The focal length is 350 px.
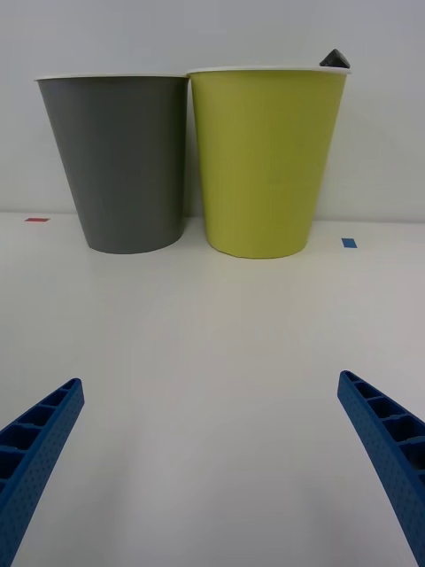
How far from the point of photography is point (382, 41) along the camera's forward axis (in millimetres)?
489

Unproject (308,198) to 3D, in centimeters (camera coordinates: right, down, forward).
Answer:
(13.1, -11.5, 46.6)

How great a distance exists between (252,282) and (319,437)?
22.5cm

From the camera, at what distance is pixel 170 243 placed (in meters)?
0.54

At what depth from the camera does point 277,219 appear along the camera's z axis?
0.46m

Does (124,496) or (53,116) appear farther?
(53,116)

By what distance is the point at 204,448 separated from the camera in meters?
0.23

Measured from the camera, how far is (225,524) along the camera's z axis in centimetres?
19.0

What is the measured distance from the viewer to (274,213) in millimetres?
454

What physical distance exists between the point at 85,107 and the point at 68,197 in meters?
0.31

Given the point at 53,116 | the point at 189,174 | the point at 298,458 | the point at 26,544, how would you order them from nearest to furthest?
1. the point at 26,544
2. the point at 298,458
3. the point at 53,116
4. the point at 189,174

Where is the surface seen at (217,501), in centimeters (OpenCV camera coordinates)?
(0.4, 12.7, 20.1)

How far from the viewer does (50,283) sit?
440mm

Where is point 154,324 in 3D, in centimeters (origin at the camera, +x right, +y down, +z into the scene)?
(-5.8, 4.1, 35.6)

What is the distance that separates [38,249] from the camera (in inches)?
21.15

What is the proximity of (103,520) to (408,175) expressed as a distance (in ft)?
2.08

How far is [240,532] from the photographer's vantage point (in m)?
0.19

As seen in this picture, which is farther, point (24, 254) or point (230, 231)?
point (24, 254)

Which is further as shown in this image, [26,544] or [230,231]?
[230,231]

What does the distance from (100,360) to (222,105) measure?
0.31m

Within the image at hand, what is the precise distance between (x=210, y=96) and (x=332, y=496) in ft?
1.32

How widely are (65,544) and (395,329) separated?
31.9 cm

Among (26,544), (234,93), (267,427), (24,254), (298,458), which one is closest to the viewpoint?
(26,544)
